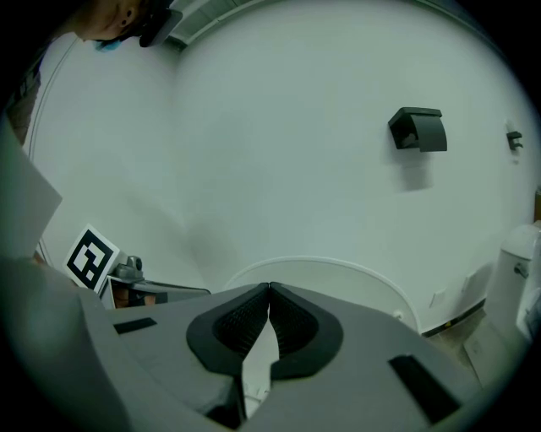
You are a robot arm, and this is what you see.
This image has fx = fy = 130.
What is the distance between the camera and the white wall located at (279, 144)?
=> ~41.3 centimetres.
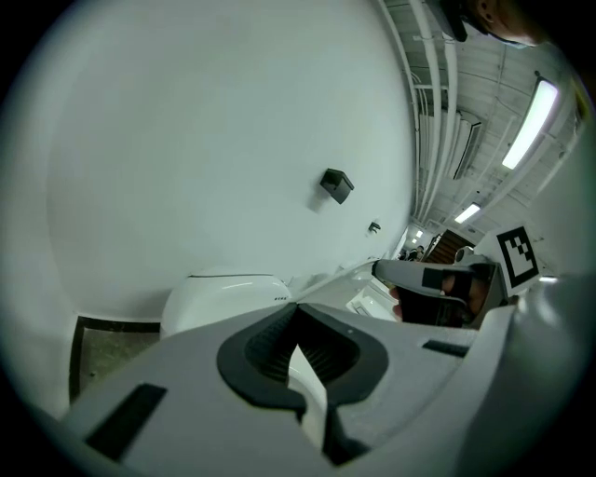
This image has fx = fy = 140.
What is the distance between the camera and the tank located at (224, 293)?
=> ~28.5 centimetres.
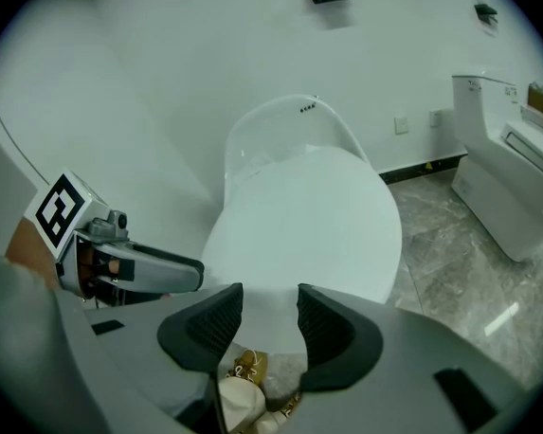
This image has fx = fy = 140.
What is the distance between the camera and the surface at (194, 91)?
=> ~53.3 centimetres.
